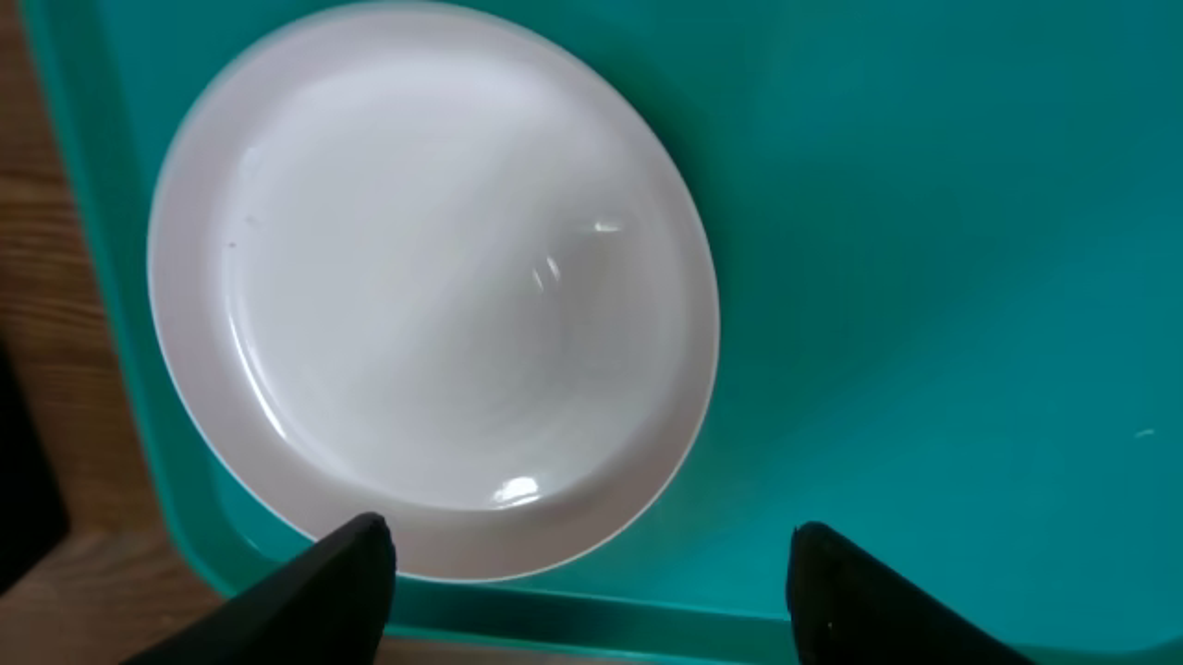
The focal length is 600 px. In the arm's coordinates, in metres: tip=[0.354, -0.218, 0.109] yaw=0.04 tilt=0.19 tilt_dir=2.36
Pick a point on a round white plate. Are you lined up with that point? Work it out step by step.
Round white plate: at (435, 285)
Where the gripper would land: (635, 339)
Offset right in the image: about -0.065 m
Offset up in the image: about 0.016 m
Image right, in the arm's axes = (cos(yaw), sin(yaw)) = (cos(0.04), sin(0.04)) = (0.999, 0.040)
Image up, in the arm's axes = (-sin(yaw), cos(yaw)) = (-0.040, 0.999)
Move = offset right * image right + offset up * image up = -0.065 * (0.999, 0.040) + 0.016 * (-0.040, 0.999) = (-0.066, 0.013) m
Target = tip + move = (0.354, -0.218) + (-0.066, 0.013) = (0.288, -0.205) m
Distance to move = sqrt((-0.066)^2 + 0.013^2) = 0.067 m
Lined up (within 0.02 m)? 0.067 >= 0.02, so no
